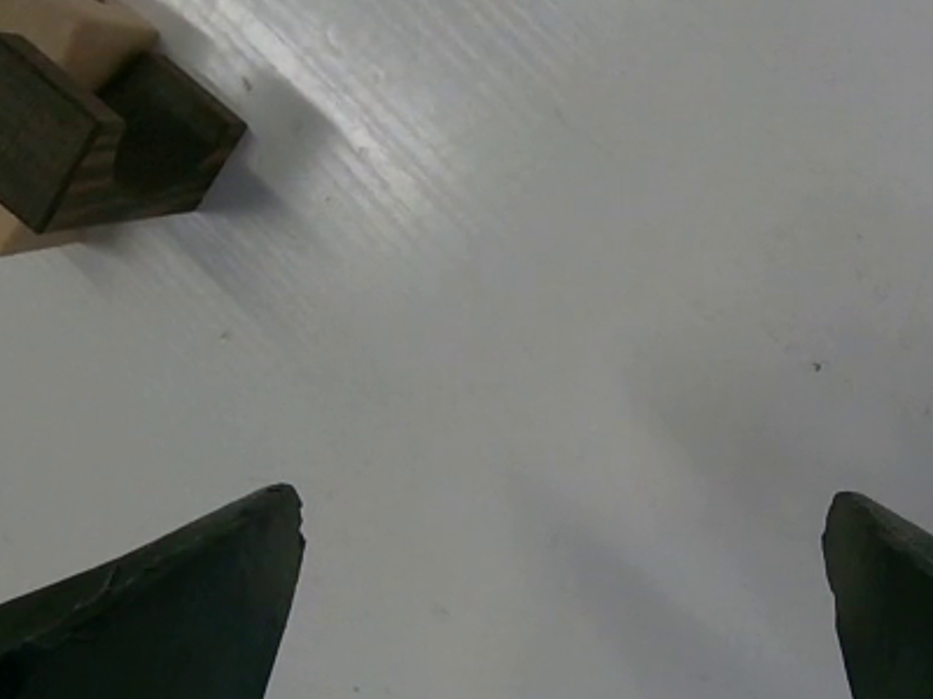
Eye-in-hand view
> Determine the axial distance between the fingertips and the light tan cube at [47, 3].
12.1 centimetres
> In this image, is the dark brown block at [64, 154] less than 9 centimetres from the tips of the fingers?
nope
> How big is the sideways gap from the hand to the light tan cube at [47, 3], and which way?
12.1 centimetres to the left
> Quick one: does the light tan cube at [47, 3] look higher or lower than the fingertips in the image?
higher
